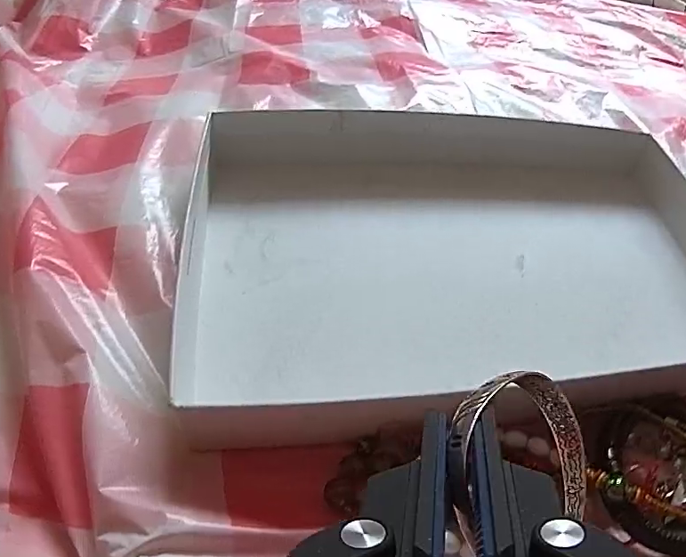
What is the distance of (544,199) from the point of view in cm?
31.7

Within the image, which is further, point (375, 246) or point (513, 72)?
point (513, 72)

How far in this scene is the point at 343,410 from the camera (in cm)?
18.7

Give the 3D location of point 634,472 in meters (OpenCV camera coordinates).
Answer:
(0.113, 0.078, 0.186)

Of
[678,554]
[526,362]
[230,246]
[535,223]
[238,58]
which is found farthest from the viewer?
[238,58]

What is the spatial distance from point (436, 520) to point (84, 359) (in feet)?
0.553

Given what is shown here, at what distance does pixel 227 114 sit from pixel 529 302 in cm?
19.3

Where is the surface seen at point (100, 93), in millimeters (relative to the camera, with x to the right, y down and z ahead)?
(-207, -150, 407)

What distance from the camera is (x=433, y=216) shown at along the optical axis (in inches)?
11.74

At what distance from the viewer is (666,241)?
0.996ft

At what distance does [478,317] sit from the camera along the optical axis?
0.254m

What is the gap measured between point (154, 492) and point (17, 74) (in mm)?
336

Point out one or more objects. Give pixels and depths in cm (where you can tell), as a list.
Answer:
- thin silver wire bangle (560, 430)
- empty white shallow box (454, 270): 27.3 cm

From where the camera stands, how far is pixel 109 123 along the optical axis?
1.182 ft

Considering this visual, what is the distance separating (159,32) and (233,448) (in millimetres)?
458

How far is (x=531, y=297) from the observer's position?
26.4 centimetres

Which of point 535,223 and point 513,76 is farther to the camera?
point 513,76

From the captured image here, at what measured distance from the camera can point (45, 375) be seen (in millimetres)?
195
